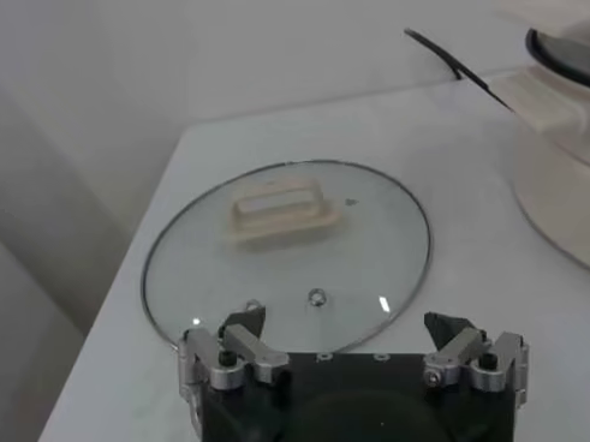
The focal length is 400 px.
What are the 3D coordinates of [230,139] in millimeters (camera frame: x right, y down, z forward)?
(-94, -119, 590)

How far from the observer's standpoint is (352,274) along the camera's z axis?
0.34 meters

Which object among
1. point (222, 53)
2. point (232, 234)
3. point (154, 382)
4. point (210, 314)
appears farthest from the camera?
point (222, 53)

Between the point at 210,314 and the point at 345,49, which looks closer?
the point at 210,314

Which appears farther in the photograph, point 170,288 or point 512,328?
point 170,288

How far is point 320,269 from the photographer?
0.35m

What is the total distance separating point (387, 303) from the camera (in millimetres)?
309

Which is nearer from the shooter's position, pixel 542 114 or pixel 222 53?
pixel 542 114

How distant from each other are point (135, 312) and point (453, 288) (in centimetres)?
27.8

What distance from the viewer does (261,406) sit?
135 mm

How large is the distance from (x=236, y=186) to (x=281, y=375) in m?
0.35

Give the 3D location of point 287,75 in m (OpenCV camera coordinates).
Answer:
(-0.010, -0.223, 0.609)

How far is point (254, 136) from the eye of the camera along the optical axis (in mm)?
586

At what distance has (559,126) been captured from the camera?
0.24 meters

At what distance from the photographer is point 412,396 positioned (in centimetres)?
13.4

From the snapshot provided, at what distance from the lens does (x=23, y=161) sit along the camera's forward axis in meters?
0.68

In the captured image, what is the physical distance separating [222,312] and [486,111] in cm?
43.5

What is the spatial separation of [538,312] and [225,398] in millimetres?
248

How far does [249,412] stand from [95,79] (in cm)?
61.2

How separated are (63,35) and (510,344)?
651mm

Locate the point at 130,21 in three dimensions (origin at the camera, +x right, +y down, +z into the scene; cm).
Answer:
(-22.4, -27.3, 55.6)

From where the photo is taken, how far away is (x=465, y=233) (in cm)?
35.6

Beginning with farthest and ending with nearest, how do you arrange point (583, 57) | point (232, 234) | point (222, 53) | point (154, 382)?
point (222, 53)
point (232, 234)
point (154, 382)
point (583, 57)
